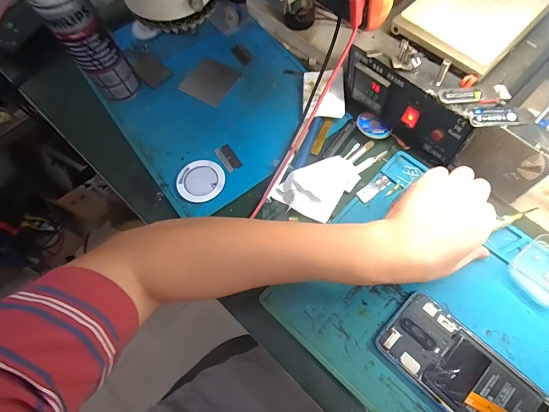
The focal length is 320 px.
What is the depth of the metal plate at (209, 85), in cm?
46.3
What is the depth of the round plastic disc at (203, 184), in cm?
39.4
